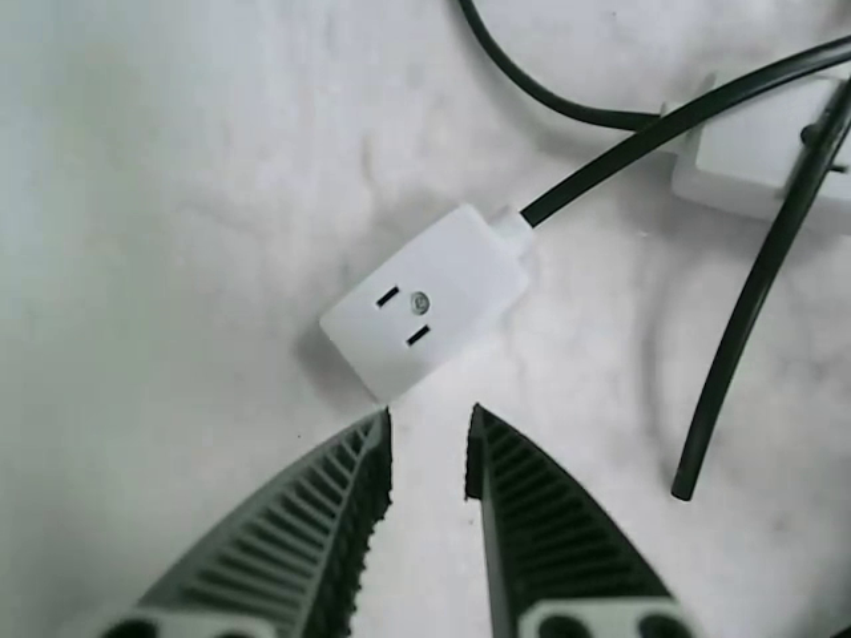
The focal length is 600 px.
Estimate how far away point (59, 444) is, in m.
0.160
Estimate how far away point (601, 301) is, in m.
0.143
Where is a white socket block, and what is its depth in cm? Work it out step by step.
Pixel: (444, 289)
Edge pixels: (349, 362), (519, 230)
Size in the image = √((519 - 349)² + (362 - 230)²) = 215 px
True size ≈ 4.7 cm
Distance = focal length · true size / size in the image = 600 · 4.7 / 215 = 13.1 cm
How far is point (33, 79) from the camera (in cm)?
15.2
